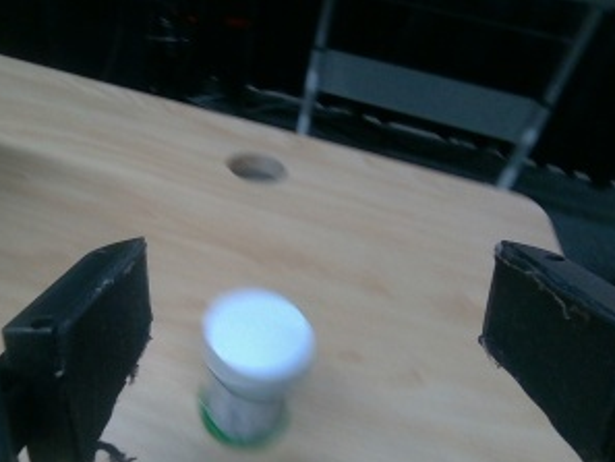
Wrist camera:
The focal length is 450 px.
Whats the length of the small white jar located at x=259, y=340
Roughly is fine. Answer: 7 centimetres
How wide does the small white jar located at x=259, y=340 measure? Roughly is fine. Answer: 4 centimetres
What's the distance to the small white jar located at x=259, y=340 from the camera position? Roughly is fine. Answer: 17 centimetres
